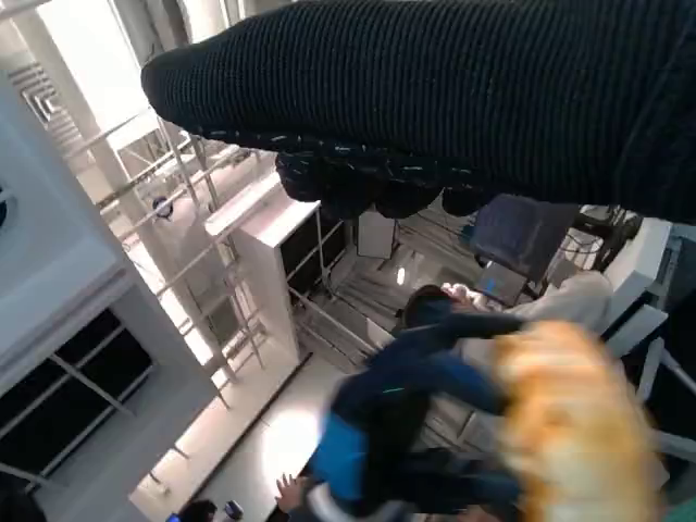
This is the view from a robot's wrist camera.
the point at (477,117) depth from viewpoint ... 6.2 cm
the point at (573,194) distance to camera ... 6.2 cm
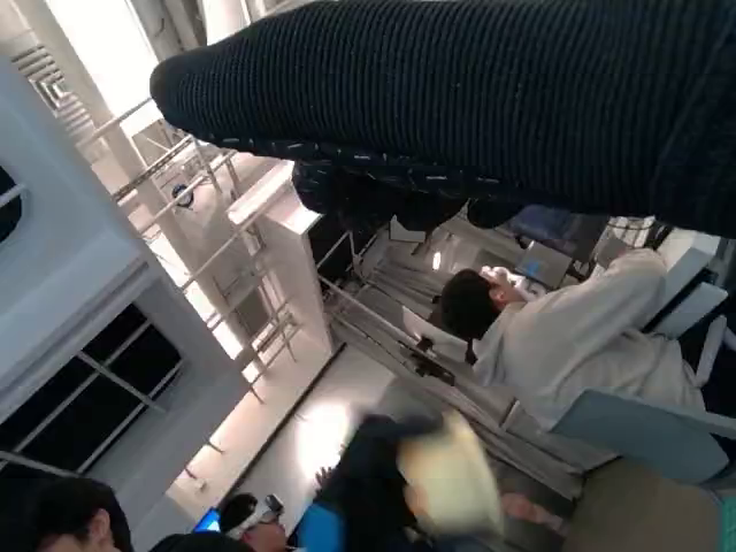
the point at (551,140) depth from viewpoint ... 6.5 cm
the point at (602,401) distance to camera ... 108.7 cm
